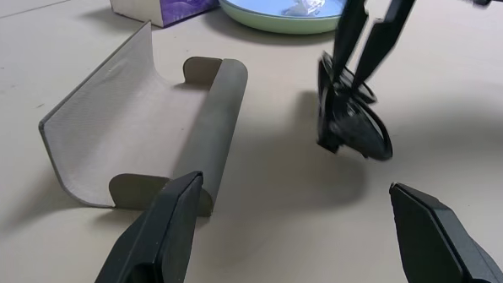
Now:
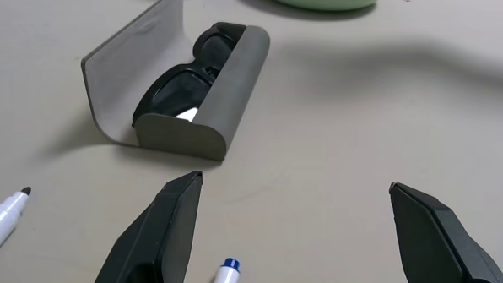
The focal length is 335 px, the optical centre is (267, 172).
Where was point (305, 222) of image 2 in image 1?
[306, 282]
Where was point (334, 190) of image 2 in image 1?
[333, 240]
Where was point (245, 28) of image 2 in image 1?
[220, 62]
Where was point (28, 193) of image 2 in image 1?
out of view
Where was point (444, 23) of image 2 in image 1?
[418, 40]
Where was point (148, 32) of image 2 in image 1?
[115, 77]
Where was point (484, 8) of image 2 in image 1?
[453, 22]
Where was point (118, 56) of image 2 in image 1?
[83, 109]
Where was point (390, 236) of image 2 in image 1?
out of view
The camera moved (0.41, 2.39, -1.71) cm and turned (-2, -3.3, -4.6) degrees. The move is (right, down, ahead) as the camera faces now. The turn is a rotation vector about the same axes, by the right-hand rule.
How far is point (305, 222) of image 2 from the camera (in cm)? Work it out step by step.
Match in image 1: (306, 282)
Lens distortion: small
Without the rotation = (306, 282) rotated by (2, 3.3, 4.6) degrees = (317, 273)
Disparity in y = 273 - 222 = 51 px
Pixels from centre = 273 - 172 = 101 px
Depth = (focal length · move down - pixels from centre · move ahead) / disparity = (335 · 2.39 - 101 · (-1.71)) / 51 = (800.65 - (-172.71)) / 51 = 973.36 / 51 = 19.1 cm
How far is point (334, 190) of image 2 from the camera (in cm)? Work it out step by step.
Match in image 1: (333, 240)
Lens distortion: small
Without the rotation = (333, 240) rotated by (2, 3.3, 4.6) degrees = (347, 235)
Disparity in y = 235 - 190 = 45 px
Pixels from centre = 235 - 172 = 63 px
Depth = (focal length · move down - pixels from centre · move ahead) / disparity = (335 · 2.39 - 63 · (-1.71)) / 45 = (800.65 - (-107.73)) / 45 = 908.38 / 45 = 20.2 cm
